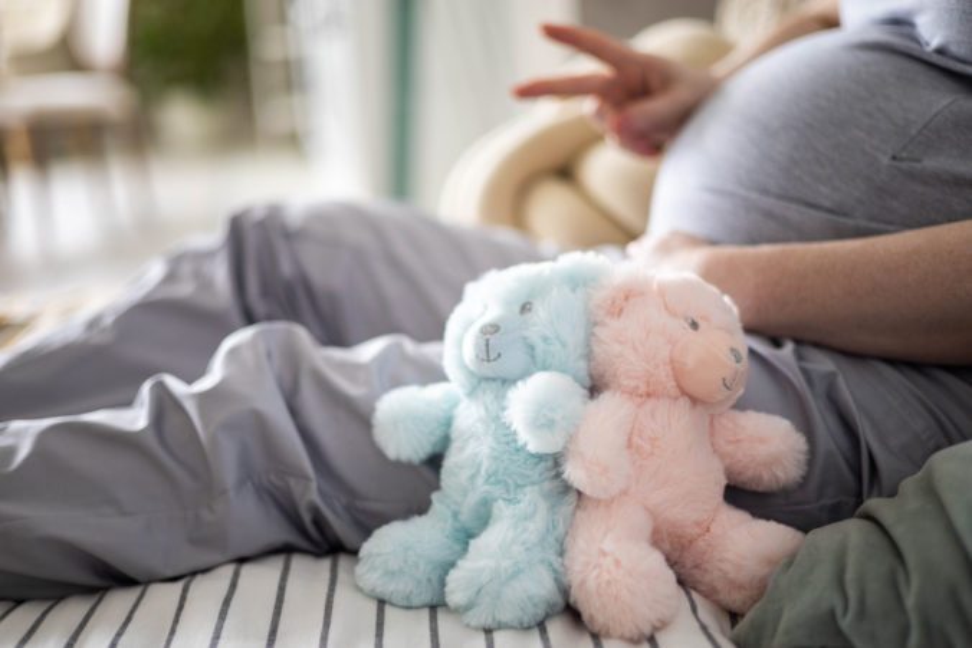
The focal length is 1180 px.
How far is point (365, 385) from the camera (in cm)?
88.2
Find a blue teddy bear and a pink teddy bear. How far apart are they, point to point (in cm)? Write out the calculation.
Blue teddy bear: pixel (491, 451), depth ≈ 77.8 cm
Pink teddy bear: pixel (672, 460), depth ≈ 76.6 cm
Gap in the image plane ≈ 11.7 cm
Depth gap = 77.8 - 76.6 = 1.2 cm
Distance = sqrt(gap in the image plane^2 + depth gap^2) = sqrt(11.7^2 + 1.2^2) = 11.8 cm
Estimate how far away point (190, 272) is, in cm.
106.4
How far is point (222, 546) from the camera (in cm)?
83.0
